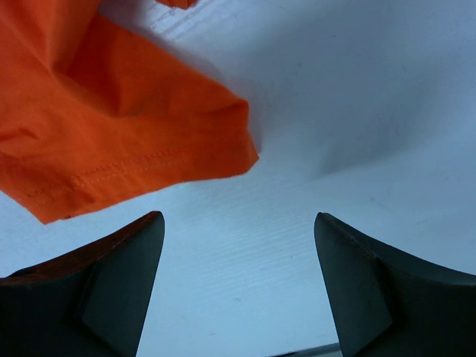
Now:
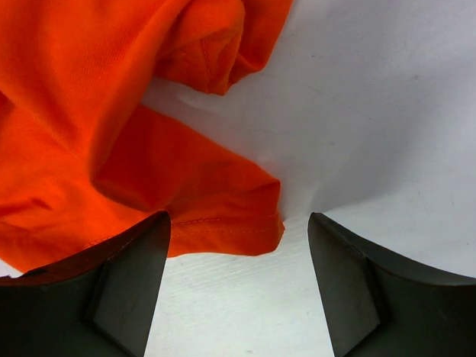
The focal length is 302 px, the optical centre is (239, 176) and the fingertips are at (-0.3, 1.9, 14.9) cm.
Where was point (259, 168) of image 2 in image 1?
[225, 88]
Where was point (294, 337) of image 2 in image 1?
[281, 283]
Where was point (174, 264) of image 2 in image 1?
[156, 199]
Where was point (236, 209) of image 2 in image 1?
[206, 131]
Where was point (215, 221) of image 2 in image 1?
[188, 146]
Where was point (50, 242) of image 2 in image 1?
[37, 171]
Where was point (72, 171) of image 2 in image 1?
[53, 97]
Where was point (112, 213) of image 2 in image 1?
[94, 143]
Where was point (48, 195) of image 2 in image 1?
[33, 124]
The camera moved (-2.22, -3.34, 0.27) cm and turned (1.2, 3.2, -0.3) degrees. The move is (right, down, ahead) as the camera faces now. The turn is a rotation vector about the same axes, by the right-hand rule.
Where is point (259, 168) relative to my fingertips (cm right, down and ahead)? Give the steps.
Match in image 1: (225, 88)
Lens distortion: small
Corrected for the turn = (225, 88) rotated by (-1.2, -3.2, 0.3) degrees = (209, 94)
Parallax in y = 94 - 168 = -74 px
Pixels from centre = 94 - 176 = -82 px
Depth = (focal length × move down - pixels from centre × move ahead) / parallax = (302 × (-3.34) - (-82) × 0.27) / (-74) = (-1008.68 - (-22.14)) / (-74) = -986.54 / (-74) = 13.3 cm
Right of the camera = (x - centre x) × depth / focal length = (259 - 239) × 13.3 / 302 = 0.9 cm
Down from the camera = (y - centre y) × depth / focal length = (168 - 176) × 13.3 / 302 = -0.4 cm
Offset = (right, down, depth) - fingertips = (0.9, -0.4, 13.3) - (-0.3, 1.9, 14.9) = (1.2, -2.3, -1.6) cm
If I closed now, would that point be between the fingertips? no
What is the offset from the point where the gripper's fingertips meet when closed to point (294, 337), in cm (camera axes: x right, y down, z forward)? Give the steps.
Match in image 1: (281, 283)
Lens distortion: small
Corrected for the turn = (281, 283) rotated by (-1.2, -3.2, 0.3) degrees = (264, 290)
Parallax in y = 290 - 337 = -47 px
Pixels from centre = 290 - 176 = 114 px
Depth = (focal length × move down - pixels from centre × move ahead) / parallax = (302 × (-3.34) - 114 × 0.27) / (-47) = (-1008.68 - 30.78) / (-47) = -1039.46 / (-47) = 22.1 cm
Right of the camera = (x - centre x) × depth / focal length = (294 - 239) × 22.1 / 302 = 4.0 cm
Down from the camera = (y - centre y) × depth / focal length = (337 - 176) × 22.1 / 302 = 11.8 cm
Offset = (right, down, depth) - fingertips = (4.0, 11.8, 22.1) - (-0.3, 1.9, 14.9) = (4.3, 9.9, 7.2) cm
If I closed now, would that point be between the fingertips? no
